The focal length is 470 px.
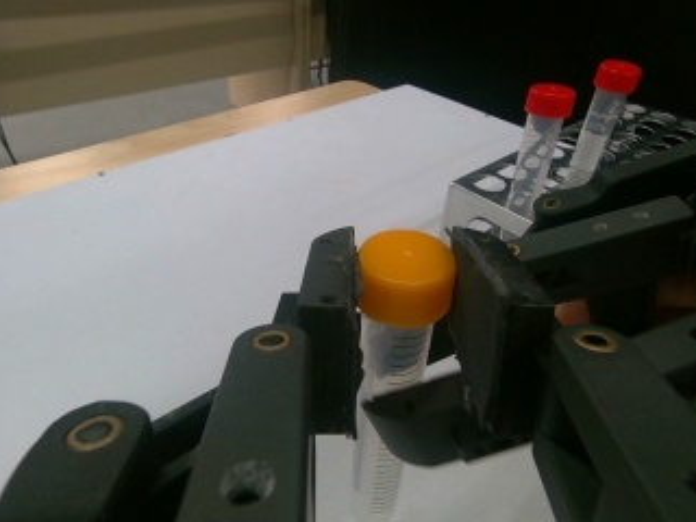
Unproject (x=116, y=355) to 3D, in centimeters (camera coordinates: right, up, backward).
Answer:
(-12.2, -5.0, -25.0)

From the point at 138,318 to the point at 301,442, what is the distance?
0.247 metres

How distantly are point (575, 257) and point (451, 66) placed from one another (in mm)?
1191

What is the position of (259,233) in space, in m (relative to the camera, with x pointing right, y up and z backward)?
(-0.064, 0.020, -0.343)

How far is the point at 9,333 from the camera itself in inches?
10.12

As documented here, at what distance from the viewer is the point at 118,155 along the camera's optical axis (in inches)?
18.20

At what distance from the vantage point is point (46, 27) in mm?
1248

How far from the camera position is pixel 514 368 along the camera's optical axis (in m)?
0.077

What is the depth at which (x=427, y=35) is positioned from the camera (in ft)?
4.031

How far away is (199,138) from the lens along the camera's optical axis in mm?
504

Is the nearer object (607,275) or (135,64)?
(607,275)

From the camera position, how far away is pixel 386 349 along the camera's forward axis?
101 mm

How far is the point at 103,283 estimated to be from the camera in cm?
29.3

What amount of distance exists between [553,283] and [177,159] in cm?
37.2

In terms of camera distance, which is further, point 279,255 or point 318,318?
point 279,255

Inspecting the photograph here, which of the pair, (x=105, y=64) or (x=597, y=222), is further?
(x=105, y=64)

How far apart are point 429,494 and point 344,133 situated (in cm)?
37.0

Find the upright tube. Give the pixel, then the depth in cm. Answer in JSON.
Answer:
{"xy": [405, 279], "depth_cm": 9.4}
